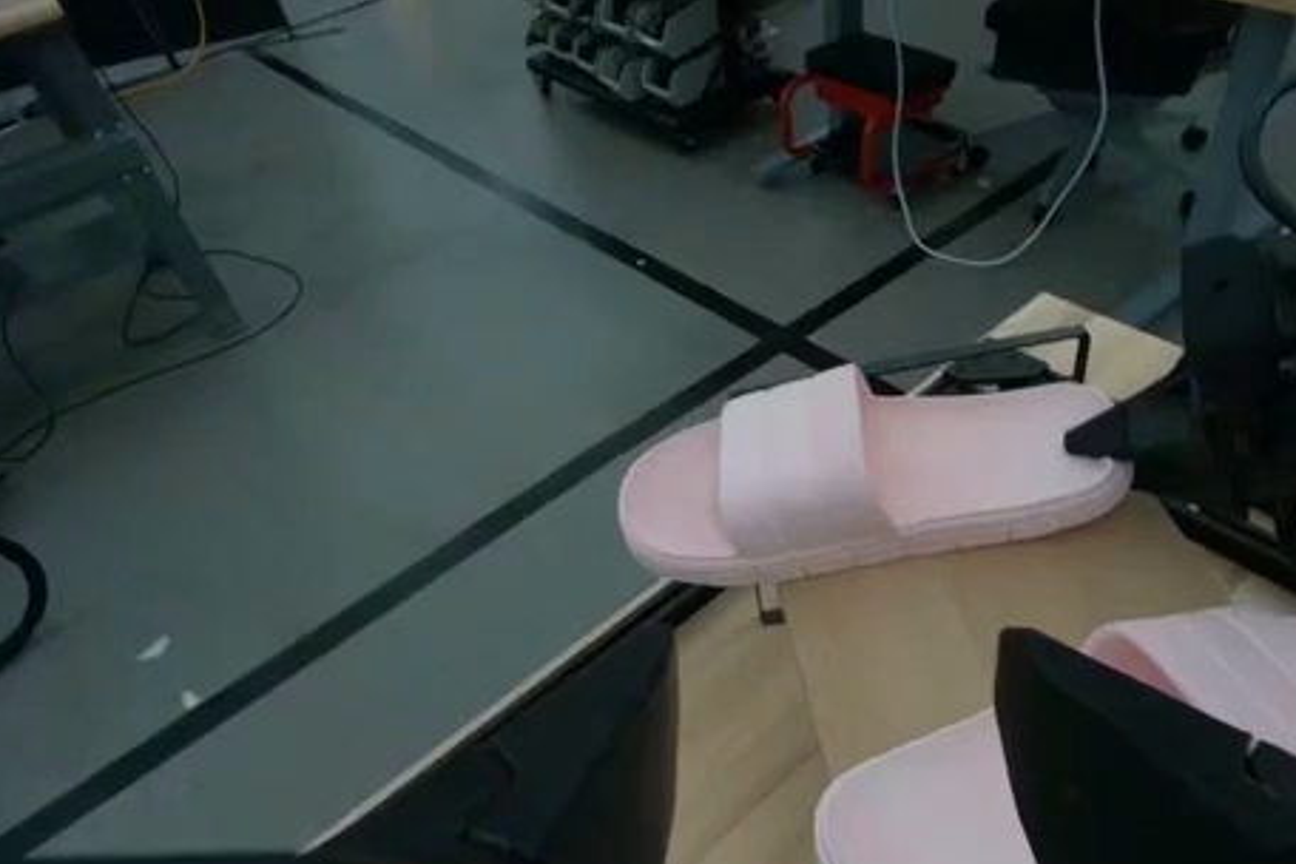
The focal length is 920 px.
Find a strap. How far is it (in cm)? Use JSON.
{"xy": [797, 493], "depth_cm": 41.1}
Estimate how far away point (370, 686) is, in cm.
162.5
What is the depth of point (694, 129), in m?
3.06
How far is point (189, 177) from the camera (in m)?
3.22
